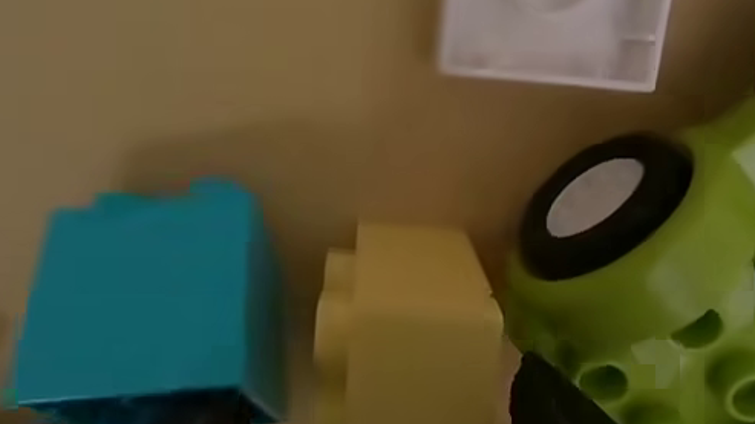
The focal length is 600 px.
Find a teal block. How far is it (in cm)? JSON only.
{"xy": [147, 299], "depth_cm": 8.2}
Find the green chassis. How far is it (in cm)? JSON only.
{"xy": [729, 337], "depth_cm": 8.4}
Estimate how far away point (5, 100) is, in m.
0.10
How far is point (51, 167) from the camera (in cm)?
10.5
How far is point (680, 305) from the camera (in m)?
0.08
